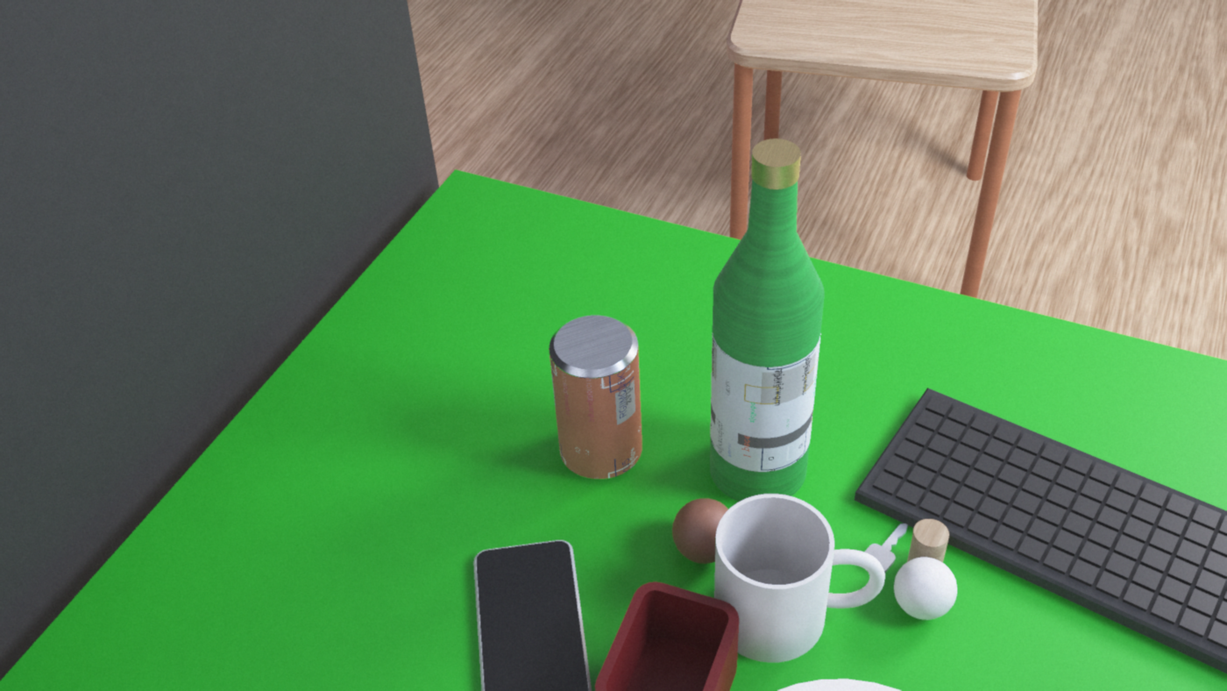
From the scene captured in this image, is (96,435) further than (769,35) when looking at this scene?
No

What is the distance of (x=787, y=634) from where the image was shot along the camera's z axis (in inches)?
33.09

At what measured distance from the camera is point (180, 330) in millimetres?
1009

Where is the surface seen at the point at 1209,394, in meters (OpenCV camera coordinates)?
(0.488, 0.040, 1.025)

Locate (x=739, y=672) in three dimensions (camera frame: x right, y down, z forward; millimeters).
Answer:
(86, 224, 859)

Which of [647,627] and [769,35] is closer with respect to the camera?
[647,627]

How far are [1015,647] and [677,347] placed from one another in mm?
377

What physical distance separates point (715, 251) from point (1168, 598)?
0.500 meters

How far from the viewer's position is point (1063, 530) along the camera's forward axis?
0.916 m

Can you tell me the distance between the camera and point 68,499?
94.1 centimetres

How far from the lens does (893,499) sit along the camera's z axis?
0.943m

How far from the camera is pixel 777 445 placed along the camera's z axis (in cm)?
91.5

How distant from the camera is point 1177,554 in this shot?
2.929 feet

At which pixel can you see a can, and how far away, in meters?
[597, 395], 0.916 meters

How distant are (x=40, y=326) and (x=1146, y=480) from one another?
81.2cm

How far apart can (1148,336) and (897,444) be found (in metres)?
1.207

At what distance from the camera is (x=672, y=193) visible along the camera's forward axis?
7.633 feet

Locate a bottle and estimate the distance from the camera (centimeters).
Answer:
[765, 340], 84.0 centimeters

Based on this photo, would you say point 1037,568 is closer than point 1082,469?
Yes
